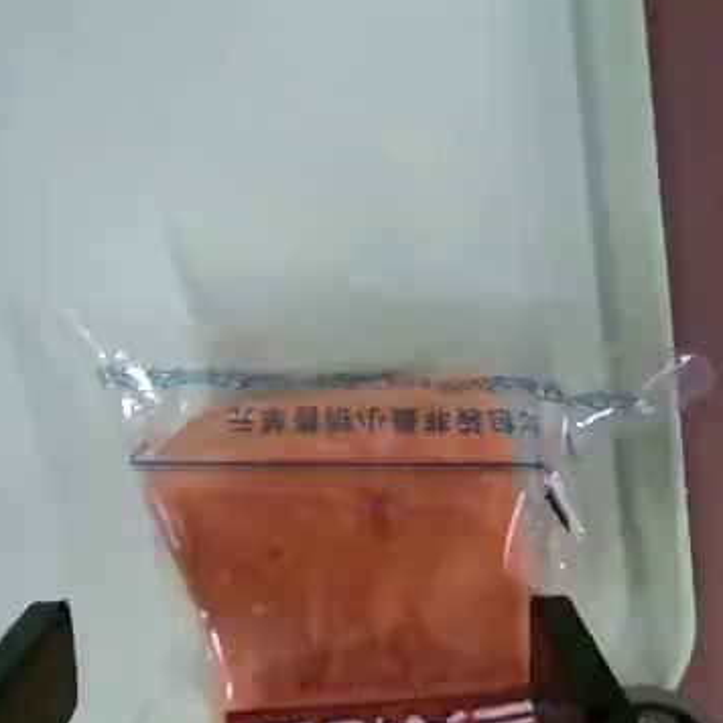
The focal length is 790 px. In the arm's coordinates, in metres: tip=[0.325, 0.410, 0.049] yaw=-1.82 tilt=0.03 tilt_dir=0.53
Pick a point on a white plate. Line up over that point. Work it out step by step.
White plate: at (342, 66)
Going straight down, the gripper lands at: (311, 589)
Gap right in the image ≈ 0.007 m
Gap up in the image ≈ 0.112 m
Image right, in the arm's axes = (cos(yaw), sin(yaw)) = (cos(-1.82), sin(-1.82)) = (-0.247, -0.969)
Image up, in the arm's axes = (-sin(yaw), cos(yaw)) = (0.969, -0.247)
Move = gap right × image right + gap up × image up = 0.007 × (-0.247, -0.969) + 0.112 × (0.969, -0.247) = (0.107, -0.034) m
Target = tip + move = (0.325, 0.410) + (0.107, -0.034) = (0.432, 0.376) m
Distance to move = √(0.107² + (-0.034)²) = 0.112 m
Lined up to begin with (within 0.02 m)? 0.112 ≥ 0.02, so no
